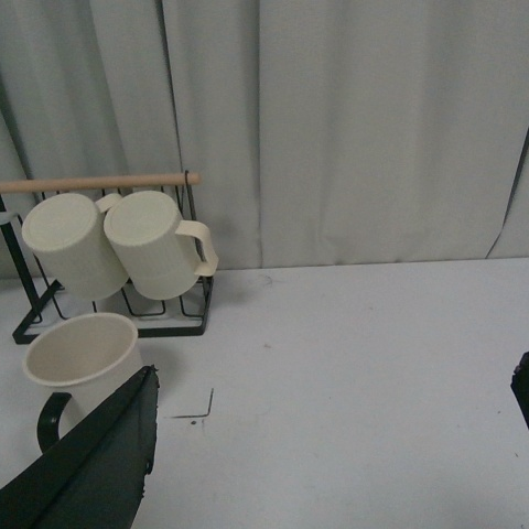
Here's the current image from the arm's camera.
### How far left or right should I steer the arm to line up with the cup located at [85, 353]?
Left 7.9 inches.

### How much more must the gripper move forward for its fingers to be level with the cup located at [85, 353]?
9.9 inches.

